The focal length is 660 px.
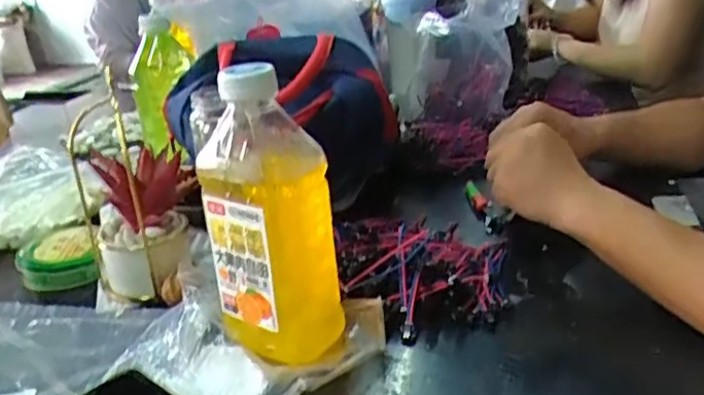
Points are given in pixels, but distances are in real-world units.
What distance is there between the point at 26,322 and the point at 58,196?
24.7 centimetres

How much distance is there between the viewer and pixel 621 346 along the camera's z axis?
1.660 ft

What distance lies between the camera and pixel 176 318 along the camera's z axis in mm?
540

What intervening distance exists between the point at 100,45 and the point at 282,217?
205.7 cm

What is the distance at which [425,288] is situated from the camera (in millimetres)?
560

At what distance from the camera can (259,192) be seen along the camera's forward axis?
46.8cm

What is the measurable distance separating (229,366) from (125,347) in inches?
3.68

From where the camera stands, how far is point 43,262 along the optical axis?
0.677 meters

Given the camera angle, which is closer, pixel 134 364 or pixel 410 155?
pixel 134 364

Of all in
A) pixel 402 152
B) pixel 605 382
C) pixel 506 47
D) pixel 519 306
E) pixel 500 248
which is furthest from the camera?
pixel 506 47

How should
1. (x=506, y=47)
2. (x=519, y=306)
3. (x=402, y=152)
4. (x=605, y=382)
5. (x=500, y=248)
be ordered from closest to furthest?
1. (x=605, y=382)
2. (x=519, y=306)
3. (x=500, y=248)
4. (x=402, y=152)
5. (x=506, y=47)

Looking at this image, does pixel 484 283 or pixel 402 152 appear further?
pixel 402 152

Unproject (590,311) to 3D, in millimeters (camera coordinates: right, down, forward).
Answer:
(194, 92, 537)

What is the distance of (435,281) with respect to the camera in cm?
56.3

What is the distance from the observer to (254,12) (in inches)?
29.98

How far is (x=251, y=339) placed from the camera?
524mm

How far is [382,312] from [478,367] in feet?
0.281

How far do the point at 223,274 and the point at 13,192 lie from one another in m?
0.417

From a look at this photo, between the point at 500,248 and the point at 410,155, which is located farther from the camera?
the point at 410,155

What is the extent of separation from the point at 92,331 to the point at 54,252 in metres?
0.173

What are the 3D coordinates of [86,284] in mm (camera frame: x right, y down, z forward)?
(-268, 88, 667)

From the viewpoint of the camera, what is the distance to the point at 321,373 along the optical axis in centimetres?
47.8

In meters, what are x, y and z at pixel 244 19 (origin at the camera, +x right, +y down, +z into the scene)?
(-0.128, -0.213, 0.788)
